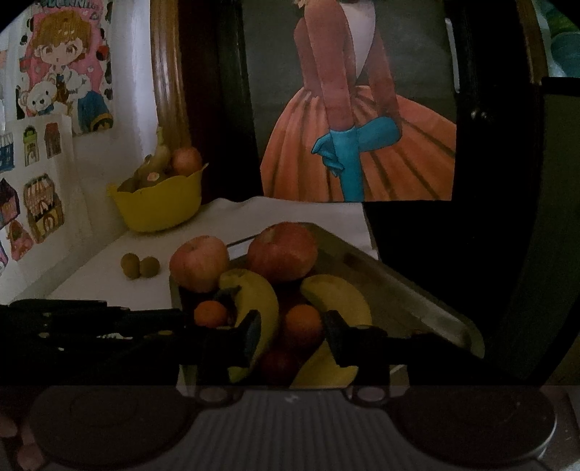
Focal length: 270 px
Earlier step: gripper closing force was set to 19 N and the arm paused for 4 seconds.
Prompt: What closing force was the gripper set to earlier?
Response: 19 N

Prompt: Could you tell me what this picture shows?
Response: A dark gripper is in front of a round plate of red and yellow fruit on a white surface, with a yellow bowl and colourful pictures behind it.

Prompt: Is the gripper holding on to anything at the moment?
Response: It doesn't appear to be holding anything

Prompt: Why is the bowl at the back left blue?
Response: It isn't blue; it's yellow.

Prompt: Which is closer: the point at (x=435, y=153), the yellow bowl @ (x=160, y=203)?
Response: The yellow bowl @ (x=160, y=203).

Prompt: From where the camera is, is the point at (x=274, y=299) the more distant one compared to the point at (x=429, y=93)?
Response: No

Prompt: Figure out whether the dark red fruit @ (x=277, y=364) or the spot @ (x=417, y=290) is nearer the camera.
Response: Closer: the dark red fruit

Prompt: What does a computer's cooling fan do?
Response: It moves air through the computer to carry heat away from its parts.

